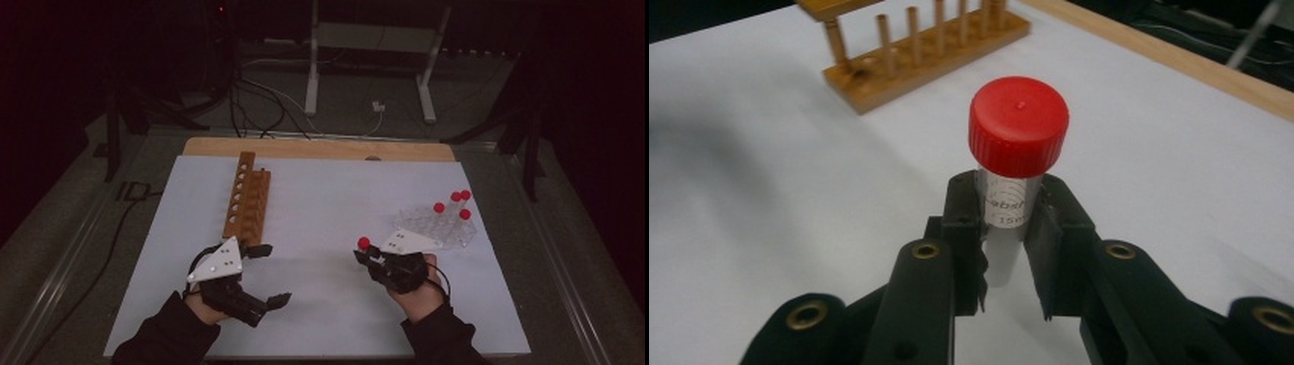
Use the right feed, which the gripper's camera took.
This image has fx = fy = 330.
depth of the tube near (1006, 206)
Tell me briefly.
I'd estimate 7.9 centimeters.

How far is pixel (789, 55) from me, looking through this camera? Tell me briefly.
About 36.9 centimeters.

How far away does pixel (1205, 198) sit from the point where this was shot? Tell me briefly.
25.7 centimeters from the camera.

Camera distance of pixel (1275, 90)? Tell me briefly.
Close to 38.2 centimeters.

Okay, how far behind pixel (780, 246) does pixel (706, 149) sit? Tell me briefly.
It's 5.3 centimeters deeper.

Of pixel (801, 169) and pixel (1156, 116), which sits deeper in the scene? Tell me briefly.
That would be pixel (1156, 116).

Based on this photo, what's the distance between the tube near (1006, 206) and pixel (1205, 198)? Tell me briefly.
Somewhere around 25.0 centimeters.

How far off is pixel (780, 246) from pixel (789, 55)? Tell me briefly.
The distance is about 25.0 centimeters.

